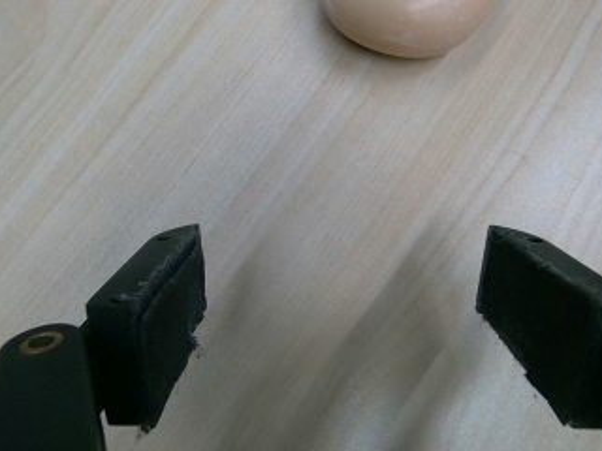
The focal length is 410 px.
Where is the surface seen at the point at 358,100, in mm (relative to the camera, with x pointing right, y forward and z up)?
(19, 131, 40)

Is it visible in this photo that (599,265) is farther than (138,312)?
Yes

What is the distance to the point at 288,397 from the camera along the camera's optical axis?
11.7cm

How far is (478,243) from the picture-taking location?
122 millimetres

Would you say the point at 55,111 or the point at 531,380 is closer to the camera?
the point at 531,380

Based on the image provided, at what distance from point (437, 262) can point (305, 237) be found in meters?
0.040

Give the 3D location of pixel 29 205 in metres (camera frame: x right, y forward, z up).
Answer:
(-0.086, 0.129, 0.006)

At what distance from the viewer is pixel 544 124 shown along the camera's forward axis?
5.03 inches

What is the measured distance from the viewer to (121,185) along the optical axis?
0.129m

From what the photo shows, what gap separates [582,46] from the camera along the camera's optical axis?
13.2 centimetres

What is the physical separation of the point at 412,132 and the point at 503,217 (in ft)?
0.125

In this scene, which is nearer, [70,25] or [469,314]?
[469,314]

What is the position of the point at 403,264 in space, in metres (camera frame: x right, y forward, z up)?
(0.031, 0.122, -0.012)

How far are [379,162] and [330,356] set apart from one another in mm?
61

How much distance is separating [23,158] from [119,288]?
0.092m

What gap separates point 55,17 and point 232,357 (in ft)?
0.424

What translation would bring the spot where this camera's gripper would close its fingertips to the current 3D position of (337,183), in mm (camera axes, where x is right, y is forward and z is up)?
(0, 14, 21)

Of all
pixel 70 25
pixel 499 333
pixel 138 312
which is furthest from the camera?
pixel 70 25

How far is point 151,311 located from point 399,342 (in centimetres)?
7.6

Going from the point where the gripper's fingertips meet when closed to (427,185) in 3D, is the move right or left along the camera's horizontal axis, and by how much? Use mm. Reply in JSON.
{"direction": "right", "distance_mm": 28}

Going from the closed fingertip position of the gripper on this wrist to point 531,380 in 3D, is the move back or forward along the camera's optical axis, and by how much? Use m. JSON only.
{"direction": "back", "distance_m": 0.034}

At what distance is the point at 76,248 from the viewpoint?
0.126 m

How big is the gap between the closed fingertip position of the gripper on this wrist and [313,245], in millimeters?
13

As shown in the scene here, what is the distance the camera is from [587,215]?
0.123 m

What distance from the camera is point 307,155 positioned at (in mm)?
129

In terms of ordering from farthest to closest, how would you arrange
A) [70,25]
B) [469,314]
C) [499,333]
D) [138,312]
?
1. [70,25]
2. [469,314]
3. [499,333]
4. [138,312]

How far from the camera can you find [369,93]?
0.432 ft
